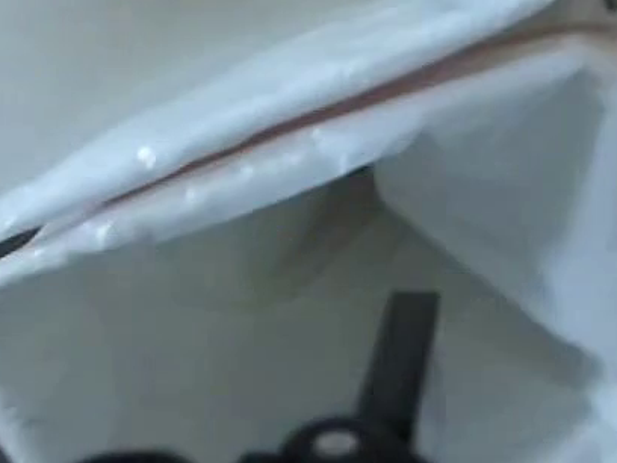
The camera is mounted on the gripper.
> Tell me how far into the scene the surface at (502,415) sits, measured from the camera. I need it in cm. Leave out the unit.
66.6
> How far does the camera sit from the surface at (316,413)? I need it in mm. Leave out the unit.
699
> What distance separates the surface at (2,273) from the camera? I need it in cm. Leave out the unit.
55.9
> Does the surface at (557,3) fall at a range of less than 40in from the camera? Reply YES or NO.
YES
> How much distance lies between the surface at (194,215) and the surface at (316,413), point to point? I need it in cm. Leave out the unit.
22.3
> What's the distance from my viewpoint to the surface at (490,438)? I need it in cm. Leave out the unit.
65.6
